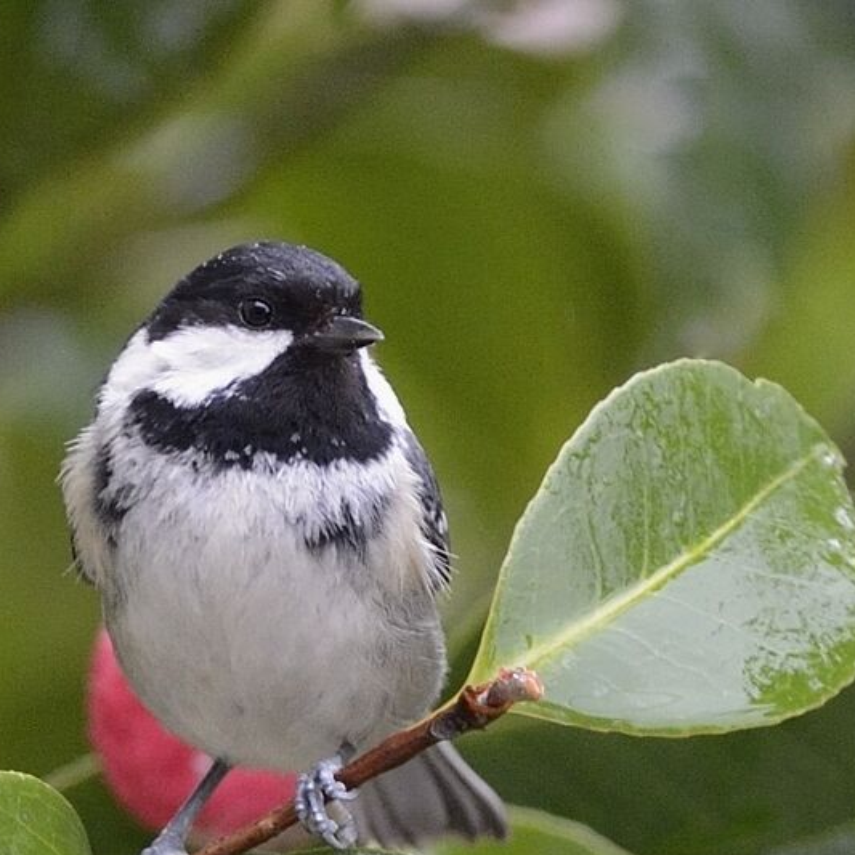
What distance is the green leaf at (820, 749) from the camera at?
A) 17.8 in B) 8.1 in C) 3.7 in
A)
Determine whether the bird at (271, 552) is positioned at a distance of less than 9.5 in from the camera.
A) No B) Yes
A)
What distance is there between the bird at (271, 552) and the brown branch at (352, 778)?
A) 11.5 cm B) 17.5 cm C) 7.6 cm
C)
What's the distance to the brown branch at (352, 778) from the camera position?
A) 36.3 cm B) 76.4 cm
A)
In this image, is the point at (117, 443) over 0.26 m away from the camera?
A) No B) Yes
B)
